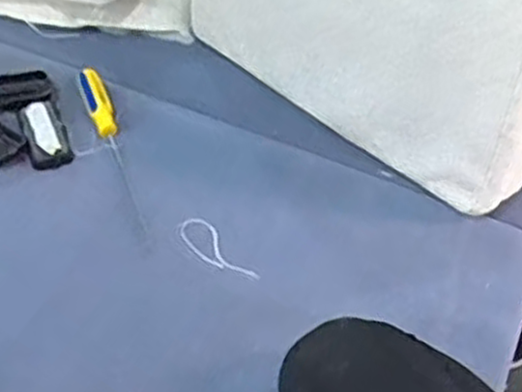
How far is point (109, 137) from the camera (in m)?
0.96
